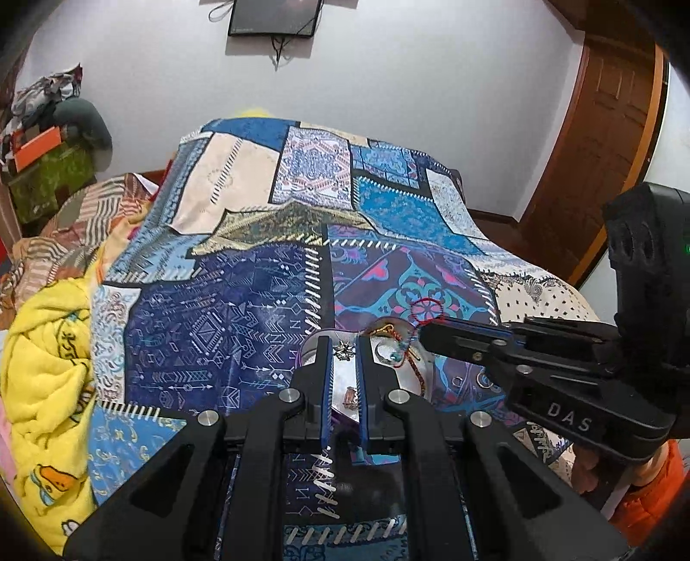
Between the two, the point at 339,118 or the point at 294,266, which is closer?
the point at 294,266

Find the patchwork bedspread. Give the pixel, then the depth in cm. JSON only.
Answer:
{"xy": [242, 302], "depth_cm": 21.0}

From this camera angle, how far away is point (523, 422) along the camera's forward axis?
0.184 meters

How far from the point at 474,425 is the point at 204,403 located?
0.182 m

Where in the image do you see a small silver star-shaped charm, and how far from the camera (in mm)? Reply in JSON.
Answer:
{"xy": [344, 351], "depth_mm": 183}

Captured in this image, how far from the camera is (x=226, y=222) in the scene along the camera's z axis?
390 mm

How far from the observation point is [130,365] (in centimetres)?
17.8

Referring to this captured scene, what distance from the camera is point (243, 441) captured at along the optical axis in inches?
2.40

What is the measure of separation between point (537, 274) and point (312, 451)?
0.468 meters

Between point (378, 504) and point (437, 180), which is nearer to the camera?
point (378, 504)

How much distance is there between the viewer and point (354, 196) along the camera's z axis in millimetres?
549

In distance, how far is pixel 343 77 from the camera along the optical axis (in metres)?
1.055

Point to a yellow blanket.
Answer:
[48,367]

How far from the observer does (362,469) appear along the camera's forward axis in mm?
141

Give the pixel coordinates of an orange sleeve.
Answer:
(651, 505)

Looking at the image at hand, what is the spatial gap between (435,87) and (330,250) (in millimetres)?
1447

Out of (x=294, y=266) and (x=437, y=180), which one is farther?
(x=437, y=180)

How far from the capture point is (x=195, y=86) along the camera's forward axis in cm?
88.3

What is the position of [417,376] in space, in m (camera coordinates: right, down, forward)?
(0.052, 0.072, 0.180)

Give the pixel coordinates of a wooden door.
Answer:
(604, 151)

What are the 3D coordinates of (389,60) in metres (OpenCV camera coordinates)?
(0.223, -1.120, 1.008)

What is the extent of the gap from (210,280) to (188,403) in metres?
0.119
